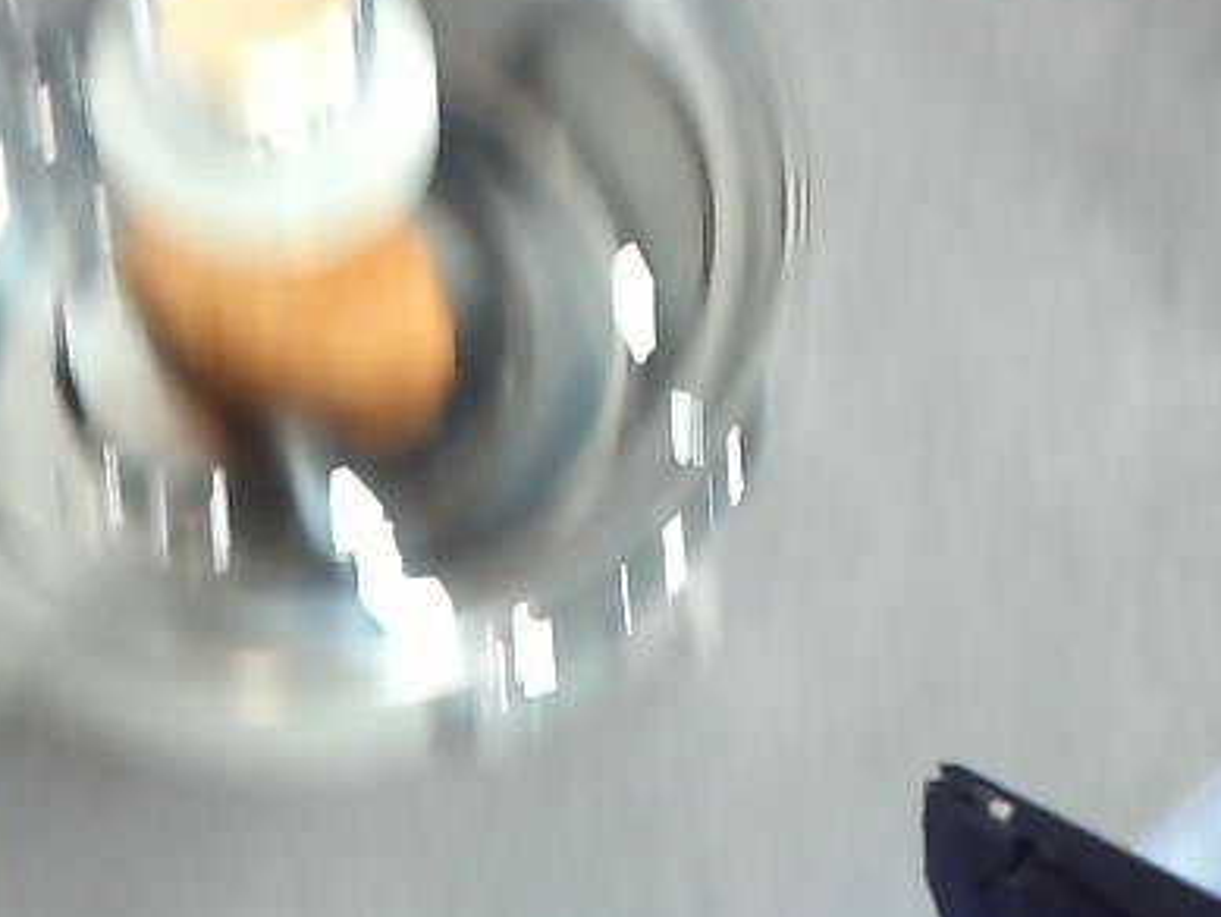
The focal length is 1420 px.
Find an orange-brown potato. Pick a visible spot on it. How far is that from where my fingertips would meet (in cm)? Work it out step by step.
Where the fingertips would meet: pixel (461, 875), depth ≈ 12.3 cm
Orange-brown potato: pixel (306, 328), depth ≈ 35.3 cm
Ahead = object depth - fingertip depth = 35.3 - 12.3 = 23.0 cm
Right of the fingertips ≈ -3.7 cm
Down from the fingertips ≈ -8.0 cm
Total distance = sqrt(ahead^2 + right^2 + down^2) = sqrt(23.0^2 + (-3.7)^2 + (-8.0)^2) = 24.6 cm
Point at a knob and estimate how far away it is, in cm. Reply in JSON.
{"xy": [262, 67], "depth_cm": 26.1}
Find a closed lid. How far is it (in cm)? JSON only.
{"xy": [601, 249], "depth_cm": 41.5}
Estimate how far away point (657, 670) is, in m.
0.43
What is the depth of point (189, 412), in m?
0.41
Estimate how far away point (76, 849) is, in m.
0.41
